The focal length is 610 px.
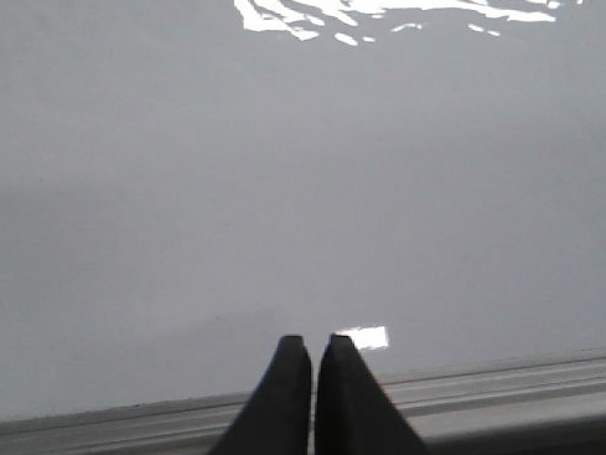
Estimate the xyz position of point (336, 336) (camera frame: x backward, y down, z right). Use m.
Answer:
(-0.109, 0.019, 0.006)

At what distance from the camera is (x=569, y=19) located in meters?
0.20

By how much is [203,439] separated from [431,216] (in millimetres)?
87

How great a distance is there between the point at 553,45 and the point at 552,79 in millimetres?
13

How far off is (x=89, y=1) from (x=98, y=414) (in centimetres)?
11.2

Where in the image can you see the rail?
(538,381)

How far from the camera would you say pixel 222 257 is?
16.9 centimetres

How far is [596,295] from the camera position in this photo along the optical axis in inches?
7.27

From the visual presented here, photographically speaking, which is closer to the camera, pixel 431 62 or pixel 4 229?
pixel 4 229

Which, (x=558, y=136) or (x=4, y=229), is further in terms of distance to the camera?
(x=558, y=136)

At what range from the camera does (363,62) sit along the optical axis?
18.6cm

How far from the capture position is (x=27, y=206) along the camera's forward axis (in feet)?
0.54

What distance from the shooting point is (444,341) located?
0.571ft

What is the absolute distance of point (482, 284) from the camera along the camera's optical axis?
0.18 metres

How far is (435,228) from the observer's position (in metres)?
0.18

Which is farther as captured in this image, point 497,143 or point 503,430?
point 497,143

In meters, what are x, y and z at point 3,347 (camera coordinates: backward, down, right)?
(-0.159, 0.030, -0.076)

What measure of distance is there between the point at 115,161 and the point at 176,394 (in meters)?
0.06
